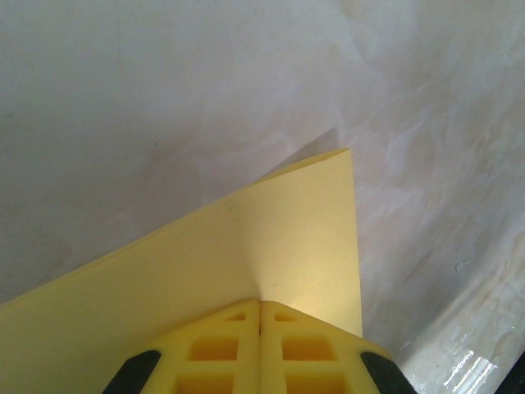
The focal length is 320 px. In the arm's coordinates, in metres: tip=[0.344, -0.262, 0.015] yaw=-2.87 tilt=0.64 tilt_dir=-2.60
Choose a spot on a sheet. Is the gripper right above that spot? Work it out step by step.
Sheet: at (247, 245)
Spot straight below the gripper: (257, 315)
Offset right in the image ≈ -0.004 m
Offset up in the image ≈ 0.024 m
Image right, in the arm's axes = (cos(yaw), sin(yaw)) = (cos(-2.87), sin(-2.87)) = (-0.963, -0.268)
Image up, in the arm's axes = (-sin(yaw), cos(yaw)) = (0.268, -0.963)
Move = offset right × image right + offset up × image up = -0.004 × (-0.963, -0.268) + 0.024 × (0.268, -0.963) = (0.010, -0.022) m
Target = tip + move = (0.344, -0.262) + (0.010, -0.022) = (0.354, -0.284) m
Length of the move = √(0.010² + (-0.022)²) = 0.024 m
Lined up (within 0.02 m)? 0.024 ≥ 0.02, so no
